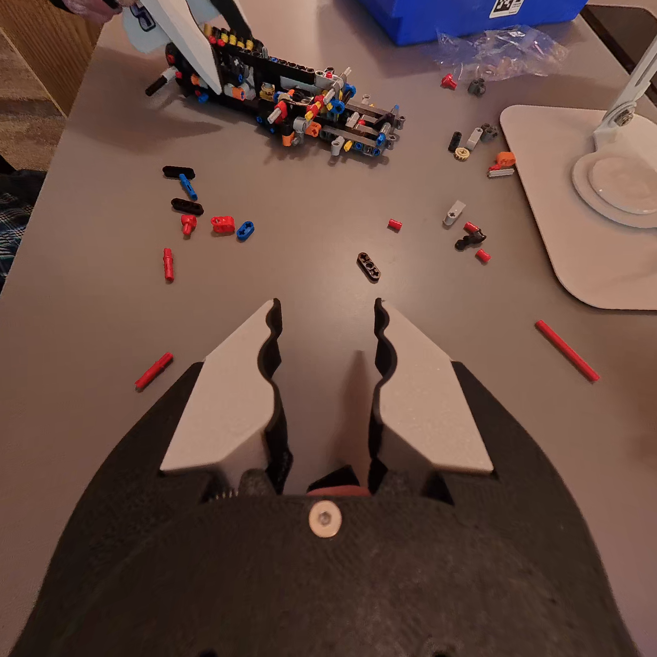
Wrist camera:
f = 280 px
**Question:** how far away is the point at [539, 90] from the camera in this shot
Report lengths in cm. Round it. Leave out the unit.
**Answer:** 30

**Question:** In this picture, how far from the camera is the point at [16, 607] in cm? Round it. Leave out the unit.
**Answer:** 12

**Question:** Depth to the point at [518, 377], please. Report lengths in cm. Round it. Leave out the unit.
**Answer:** 17

**Question:** Would the point at [130, 277] be more than 9.5 centimeters from the camera in this shot?
**Answer:** Yes.

